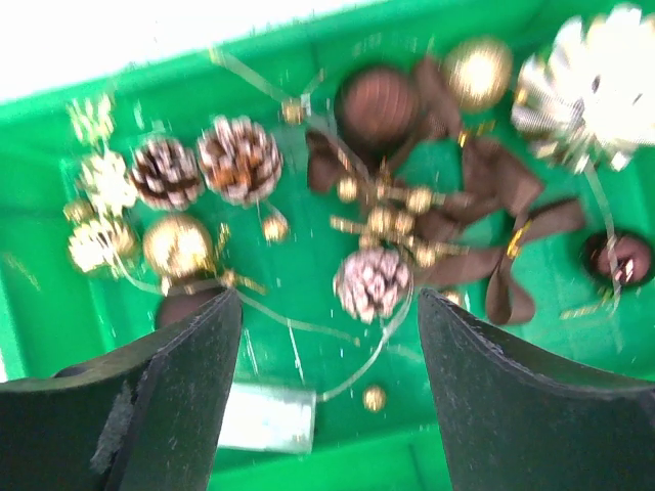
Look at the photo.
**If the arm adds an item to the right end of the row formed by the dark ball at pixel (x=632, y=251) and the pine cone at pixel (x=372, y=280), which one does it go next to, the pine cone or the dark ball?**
the dark ball

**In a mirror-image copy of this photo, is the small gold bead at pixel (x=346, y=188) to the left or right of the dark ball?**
right

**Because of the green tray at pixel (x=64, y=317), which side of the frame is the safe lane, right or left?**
right

